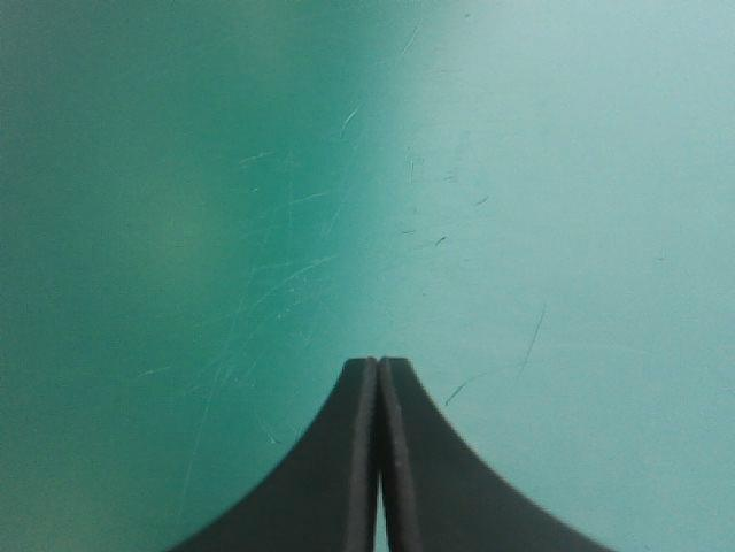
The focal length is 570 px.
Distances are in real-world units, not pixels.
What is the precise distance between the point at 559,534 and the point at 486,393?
191 millimetres

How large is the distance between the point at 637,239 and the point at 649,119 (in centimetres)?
8.3

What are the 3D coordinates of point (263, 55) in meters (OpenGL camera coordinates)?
(-0.070, 0.132, -0.390)

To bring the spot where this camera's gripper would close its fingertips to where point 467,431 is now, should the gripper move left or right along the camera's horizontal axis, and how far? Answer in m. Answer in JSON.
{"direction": "right", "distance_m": 0.041}

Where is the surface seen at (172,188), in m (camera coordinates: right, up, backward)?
(-0.114, 0.036, -0.334)

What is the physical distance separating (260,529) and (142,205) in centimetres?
29.7

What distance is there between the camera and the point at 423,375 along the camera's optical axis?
0.837ft

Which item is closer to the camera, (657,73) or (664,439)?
(664,439)

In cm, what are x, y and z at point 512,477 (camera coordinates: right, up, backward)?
(5.8, -9.1, -22.7)

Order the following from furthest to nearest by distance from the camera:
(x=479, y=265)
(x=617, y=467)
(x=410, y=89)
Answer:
(x=410, y=89) → (x=479, y=265) → (x=617, y=467)

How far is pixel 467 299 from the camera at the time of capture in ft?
0.893

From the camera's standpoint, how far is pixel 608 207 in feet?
0.952

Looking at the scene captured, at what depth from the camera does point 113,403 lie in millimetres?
267

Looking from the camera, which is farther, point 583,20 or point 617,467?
point 583,20

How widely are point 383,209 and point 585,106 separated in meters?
0.134

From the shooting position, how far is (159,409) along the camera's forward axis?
26.2 cm

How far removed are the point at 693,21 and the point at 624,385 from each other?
0.248 metres

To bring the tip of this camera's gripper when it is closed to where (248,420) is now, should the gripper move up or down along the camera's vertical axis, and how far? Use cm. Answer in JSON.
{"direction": "down", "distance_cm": 4.4}

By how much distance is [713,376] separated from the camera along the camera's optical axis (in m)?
0.239

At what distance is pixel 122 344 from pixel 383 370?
21.5 cm

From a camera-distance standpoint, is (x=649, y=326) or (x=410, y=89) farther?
(x=410, y=89)

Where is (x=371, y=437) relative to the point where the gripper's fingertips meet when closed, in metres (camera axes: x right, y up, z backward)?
(-0.001, 0.002, 0.032)

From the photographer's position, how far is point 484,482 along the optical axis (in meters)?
0.074

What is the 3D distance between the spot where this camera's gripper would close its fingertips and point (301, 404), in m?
0.141

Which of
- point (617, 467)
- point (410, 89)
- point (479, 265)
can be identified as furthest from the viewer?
point (410, 89)

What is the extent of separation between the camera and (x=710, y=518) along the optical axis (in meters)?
0.211

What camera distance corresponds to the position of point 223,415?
25.7cm
